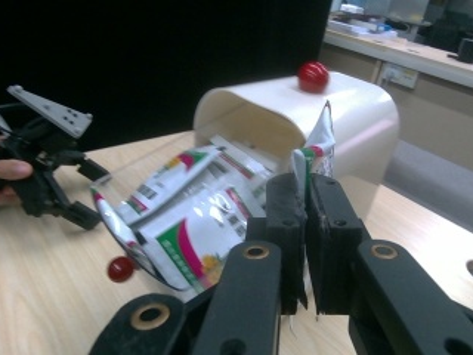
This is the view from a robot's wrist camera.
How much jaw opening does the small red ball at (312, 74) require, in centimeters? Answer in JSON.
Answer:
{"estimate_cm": 2.3}
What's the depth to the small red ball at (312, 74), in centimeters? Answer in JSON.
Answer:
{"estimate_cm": 25.1}
